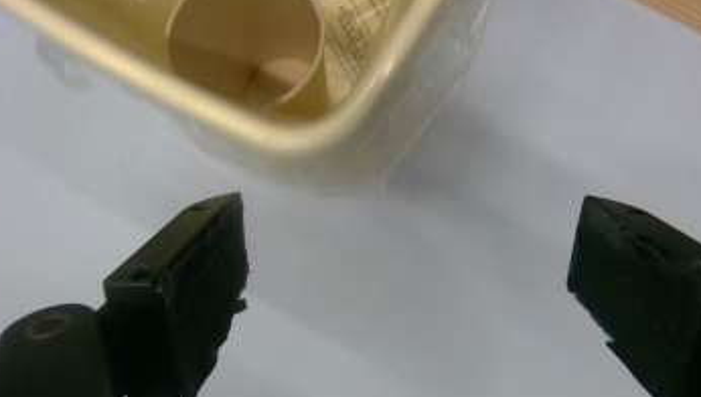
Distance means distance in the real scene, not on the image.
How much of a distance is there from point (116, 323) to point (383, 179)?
0.739 feet

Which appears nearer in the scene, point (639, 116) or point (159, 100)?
point (159, 100)

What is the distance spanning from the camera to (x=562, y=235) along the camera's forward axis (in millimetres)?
274

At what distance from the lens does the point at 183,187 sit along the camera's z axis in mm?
284

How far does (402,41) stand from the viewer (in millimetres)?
137

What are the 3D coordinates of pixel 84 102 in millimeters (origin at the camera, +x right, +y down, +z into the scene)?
(-175, -63, 294)

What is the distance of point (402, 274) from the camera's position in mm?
273

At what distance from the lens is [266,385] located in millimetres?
265

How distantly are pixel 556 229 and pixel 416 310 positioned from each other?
10.3cm

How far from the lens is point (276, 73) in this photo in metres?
0.281

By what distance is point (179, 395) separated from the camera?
0.068m

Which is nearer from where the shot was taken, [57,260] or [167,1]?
[167,1]

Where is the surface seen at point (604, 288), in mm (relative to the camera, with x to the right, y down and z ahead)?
(49, 17, 83)

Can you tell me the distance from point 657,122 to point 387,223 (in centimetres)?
19.2

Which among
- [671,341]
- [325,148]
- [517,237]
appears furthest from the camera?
[517,237]

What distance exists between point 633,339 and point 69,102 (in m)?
0.332

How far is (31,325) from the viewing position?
6.3 cm

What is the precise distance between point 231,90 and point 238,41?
0.030 m

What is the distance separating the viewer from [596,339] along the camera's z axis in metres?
0.264

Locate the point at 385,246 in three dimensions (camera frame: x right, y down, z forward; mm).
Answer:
(22, 30, 276)

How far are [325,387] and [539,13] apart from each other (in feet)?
0.928

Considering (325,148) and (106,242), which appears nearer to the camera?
(325,148)

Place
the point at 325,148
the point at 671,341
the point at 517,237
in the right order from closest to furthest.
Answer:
the point at 671,341, the point at 325,148, the point at 517,237
